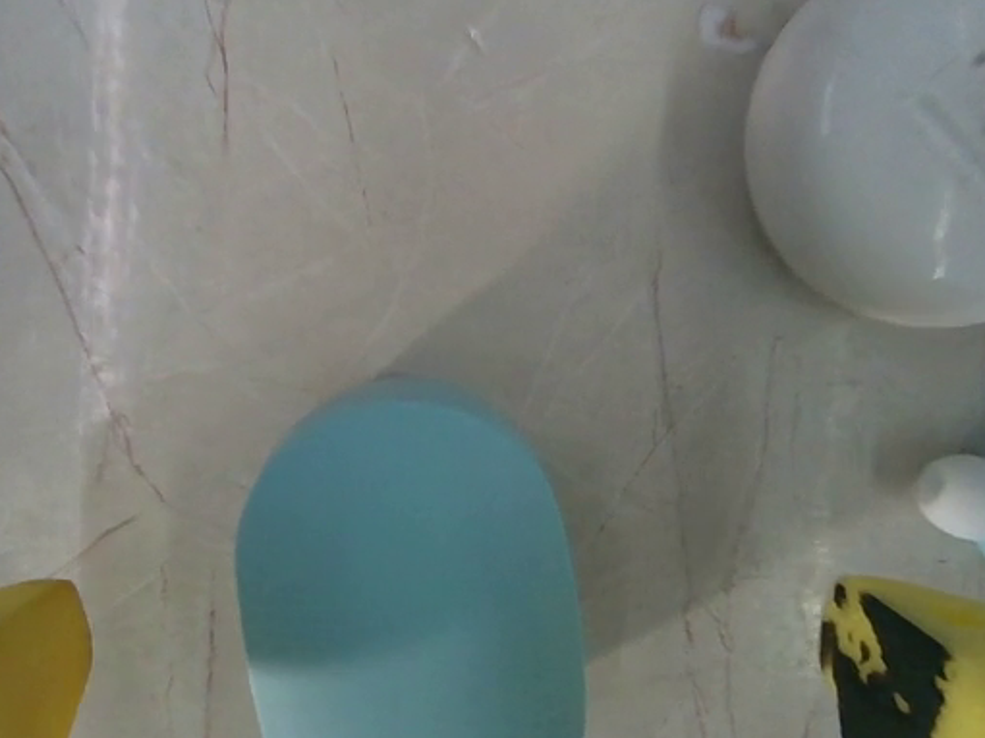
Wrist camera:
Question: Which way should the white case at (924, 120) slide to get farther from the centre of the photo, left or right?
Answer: Right.

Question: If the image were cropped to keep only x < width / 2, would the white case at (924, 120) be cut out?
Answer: Yes.

